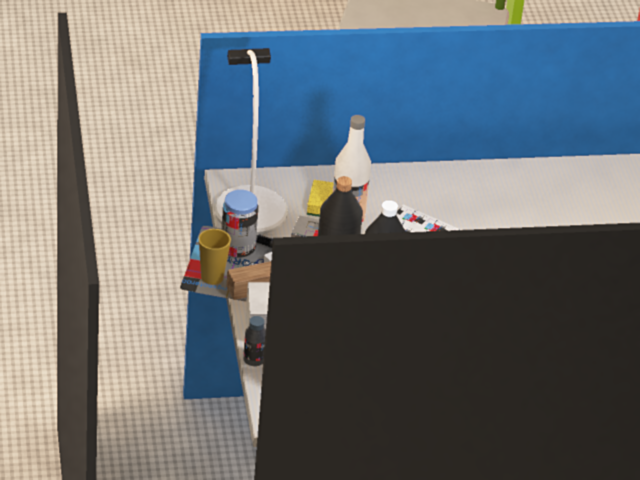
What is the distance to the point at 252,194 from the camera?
489.5 centimetres

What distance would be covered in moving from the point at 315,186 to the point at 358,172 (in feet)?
0.730

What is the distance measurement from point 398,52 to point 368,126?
21.1cm

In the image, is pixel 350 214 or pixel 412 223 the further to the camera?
pixel 412 223

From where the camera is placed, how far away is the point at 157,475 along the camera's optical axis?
5539mm

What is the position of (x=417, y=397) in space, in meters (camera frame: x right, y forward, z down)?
(0.185, 4.377, 0.298)

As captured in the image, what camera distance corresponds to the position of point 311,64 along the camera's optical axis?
5133 millimetres

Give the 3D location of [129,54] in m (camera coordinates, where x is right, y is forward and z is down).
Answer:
(-0.564, 6.844, -0.549)

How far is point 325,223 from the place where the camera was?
185.20 inches

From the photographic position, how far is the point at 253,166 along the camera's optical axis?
4.976 m

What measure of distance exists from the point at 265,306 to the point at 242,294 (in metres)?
0.139

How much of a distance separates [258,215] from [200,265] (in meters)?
0.233

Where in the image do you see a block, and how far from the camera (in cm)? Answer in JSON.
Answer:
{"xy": [246, 276], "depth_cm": 482.3}

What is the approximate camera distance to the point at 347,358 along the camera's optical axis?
4.283 metres

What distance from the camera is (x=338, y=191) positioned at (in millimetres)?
4675

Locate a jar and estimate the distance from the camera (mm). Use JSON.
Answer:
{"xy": [240, 222], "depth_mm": 4872}

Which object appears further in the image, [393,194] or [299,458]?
[393,194]

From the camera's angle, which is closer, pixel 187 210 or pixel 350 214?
pixel 350 214

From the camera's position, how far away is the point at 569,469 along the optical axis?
15.003 feet
